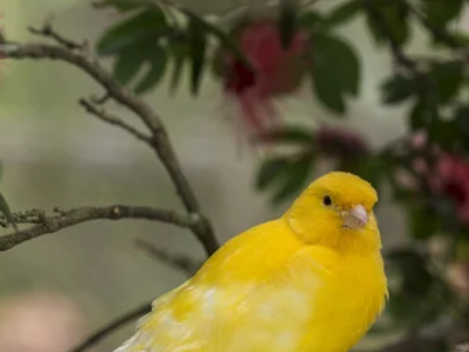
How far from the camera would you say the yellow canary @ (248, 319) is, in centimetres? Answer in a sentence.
The distance from the camera to the yellow canary @ (248, 319) is 46.6 cm.

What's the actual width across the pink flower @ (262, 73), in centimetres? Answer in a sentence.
The width of the pink flower @ (262, 73) is 4.6 cm.

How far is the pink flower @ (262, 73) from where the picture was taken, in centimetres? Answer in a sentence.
Seen from the camera, the pink flower @ (262, 73) lies at a depth of 66.6 cm.

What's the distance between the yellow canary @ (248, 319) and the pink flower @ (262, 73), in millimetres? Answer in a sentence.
As the crow flies, the yellow canary @ (248, 319) to the pink flower @ (262, 73) is 217 mm.

